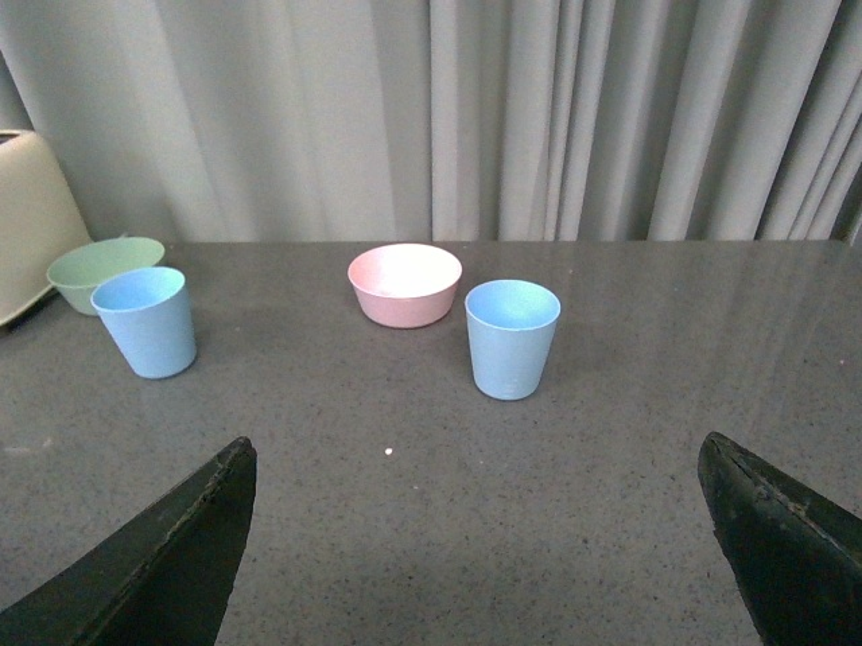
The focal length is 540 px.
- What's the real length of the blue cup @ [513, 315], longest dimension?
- Around 10.3 cm.
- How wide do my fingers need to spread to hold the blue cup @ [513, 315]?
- Around 6.6 cm.
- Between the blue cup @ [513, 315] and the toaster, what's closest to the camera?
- The blue cup.
